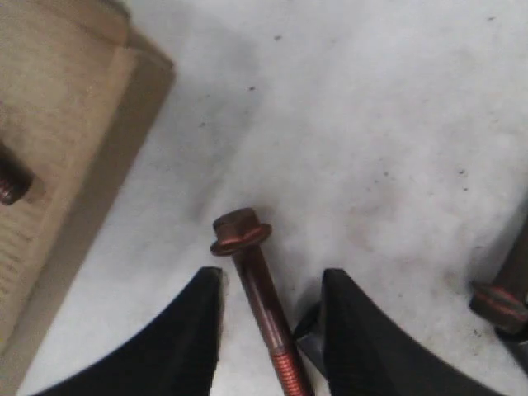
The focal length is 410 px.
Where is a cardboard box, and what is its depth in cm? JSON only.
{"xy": [75, 124], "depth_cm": 13.4}
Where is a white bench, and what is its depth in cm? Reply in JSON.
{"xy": [371, 124], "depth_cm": 13.2}
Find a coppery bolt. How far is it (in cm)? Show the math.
Position in the image: (252, 264)
Edges: (233, 211), (275, 373)
Size in pixels = sqrt((275 - 233)^2 + (373 - 211)^2) = 167 px
Physical size ≈ 5.6 cm
Distance from the camera = focal length * physical size / size in pixels = 410 * 5.6 / 167 = 13.7 cm
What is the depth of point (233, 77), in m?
0.132
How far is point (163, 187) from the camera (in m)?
0.137
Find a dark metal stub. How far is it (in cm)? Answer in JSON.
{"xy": [12, 182], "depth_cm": 13.3}
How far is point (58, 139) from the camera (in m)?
0.135
